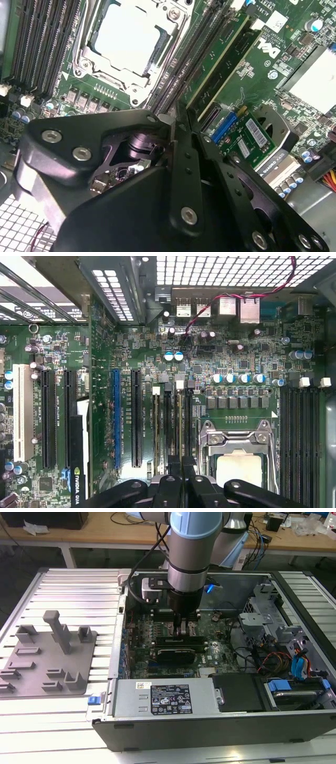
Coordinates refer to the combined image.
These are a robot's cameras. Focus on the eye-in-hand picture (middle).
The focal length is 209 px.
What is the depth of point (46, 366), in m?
0.195
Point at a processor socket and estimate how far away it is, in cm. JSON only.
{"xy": [239, 466], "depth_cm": 19.4}
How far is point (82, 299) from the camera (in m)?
0.133
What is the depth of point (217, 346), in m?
0.201
